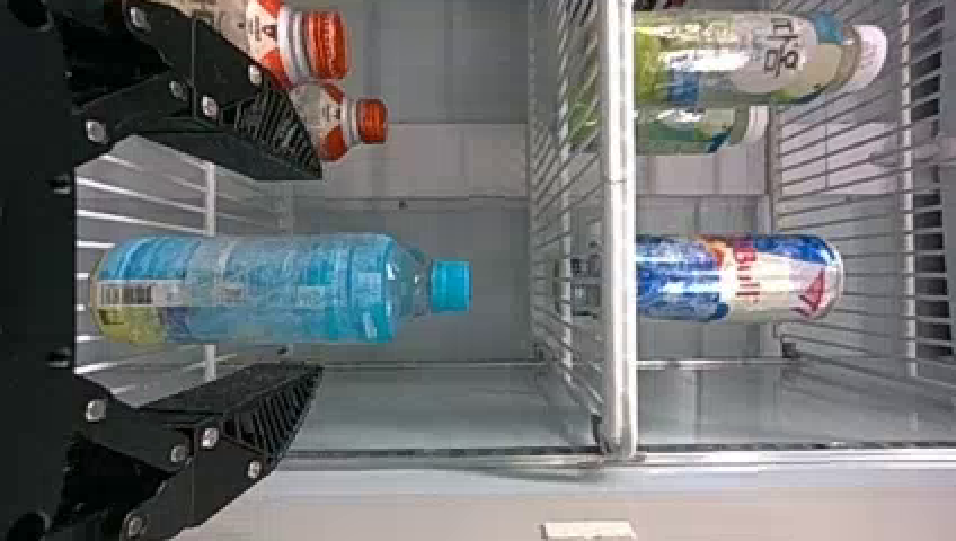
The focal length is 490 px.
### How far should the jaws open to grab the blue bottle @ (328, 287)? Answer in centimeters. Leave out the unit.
6.1

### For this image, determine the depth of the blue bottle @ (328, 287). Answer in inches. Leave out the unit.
10.3

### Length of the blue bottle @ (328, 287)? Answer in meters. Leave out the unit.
0.209

